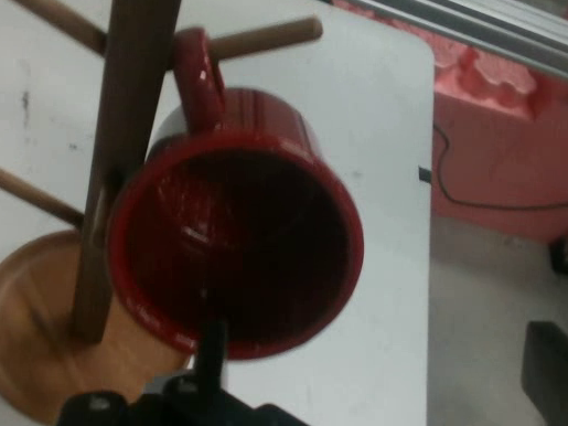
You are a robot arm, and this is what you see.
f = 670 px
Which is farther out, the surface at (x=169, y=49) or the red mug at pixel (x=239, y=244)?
red mug at pixel (x=239, y=244)

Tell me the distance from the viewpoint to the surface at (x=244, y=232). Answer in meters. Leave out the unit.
0.341

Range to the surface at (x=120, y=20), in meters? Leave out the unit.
0.234

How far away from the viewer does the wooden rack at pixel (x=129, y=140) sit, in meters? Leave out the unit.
0.285

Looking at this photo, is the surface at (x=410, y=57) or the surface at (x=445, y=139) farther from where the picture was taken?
surface at (x=445, y=139)

